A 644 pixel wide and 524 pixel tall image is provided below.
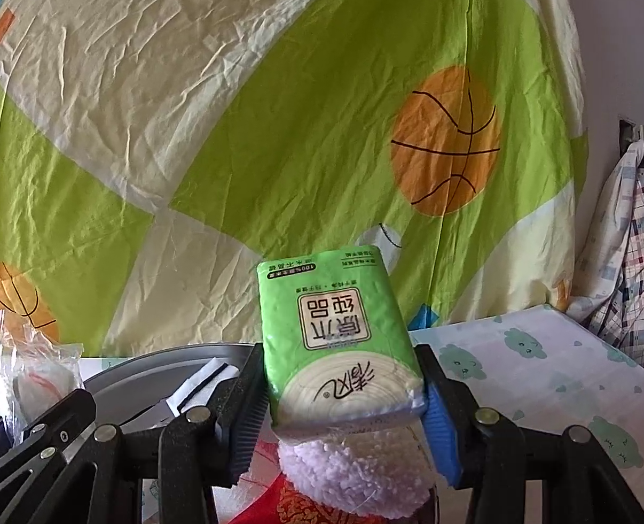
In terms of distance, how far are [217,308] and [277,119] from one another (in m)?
0.21

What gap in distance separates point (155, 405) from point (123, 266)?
0.14 metres

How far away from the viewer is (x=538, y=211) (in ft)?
1.08

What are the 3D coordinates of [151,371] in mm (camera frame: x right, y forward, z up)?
(-148, 244, -93)

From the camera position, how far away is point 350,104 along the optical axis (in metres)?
0.29

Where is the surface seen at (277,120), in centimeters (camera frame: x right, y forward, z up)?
(-4.2, 28.1, 13.0)

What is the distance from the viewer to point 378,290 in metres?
0.11

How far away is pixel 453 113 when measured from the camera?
11.70 inches

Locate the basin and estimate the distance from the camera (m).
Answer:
(144,369), 0.240 m

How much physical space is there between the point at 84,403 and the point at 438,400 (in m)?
0.16

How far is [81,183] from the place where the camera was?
24.6 centimetres

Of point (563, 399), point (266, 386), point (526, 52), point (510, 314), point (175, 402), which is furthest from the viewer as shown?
point (510, 314)

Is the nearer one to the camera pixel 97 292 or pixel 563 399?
pixel 563 399

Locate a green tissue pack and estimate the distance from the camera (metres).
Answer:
(337, 343), 0.101 metres

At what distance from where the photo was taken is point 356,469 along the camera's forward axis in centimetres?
11.1

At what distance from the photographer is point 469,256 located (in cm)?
35.8

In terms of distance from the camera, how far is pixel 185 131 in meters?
0.26

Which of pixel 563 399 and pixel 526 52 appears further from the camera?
pixel 526 52

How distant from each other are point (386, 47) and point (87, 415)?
1.233ft
